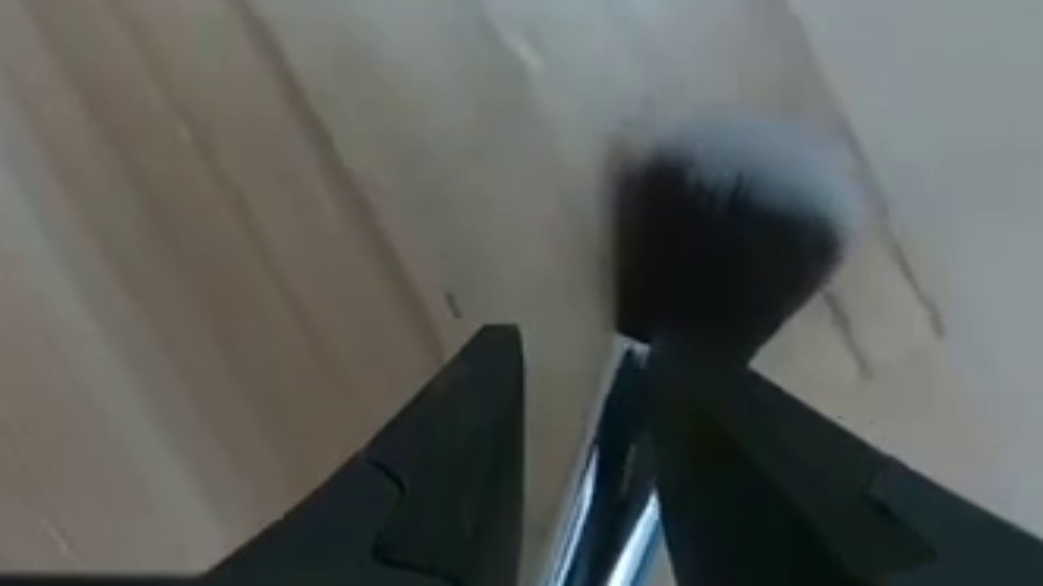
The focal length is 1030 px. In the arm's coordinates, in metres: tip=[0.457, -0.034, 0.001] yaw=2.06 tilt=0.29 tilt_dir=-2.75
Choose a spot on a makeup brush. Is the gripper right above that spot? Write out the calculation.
Makeup brush: at (688, 291)
Spot straight below the gripper: (577, 338)
Gap right in the image: about 0.012 m
Gap up in the image: about 0.006 m
Image right, in the arm's axes = (cos(yaw), sin(yaw)) = (cos(2.06), sin(2.06)) = (-0.470, 0.883)
Image up, in the arm's axes = (-sin(yaw), cos(yaw)) = (-0.883, -0.470)
Move = gap right * image right + gap up * image up = 0.012 * (-0.470, 0.883) + 0.006 * (-0.883, -0.470) = (-0.011, 0.008) m
New position = tip + move = (0.457, -0.034) + (-0.011, 0.008) = (0.446, -0.026) m
Distance to move = sqrt((-0.011)^2 + 0.008^2) = 0.014 m
Lined up (within 0.02 m)? 0.014 < 0.02, so yes
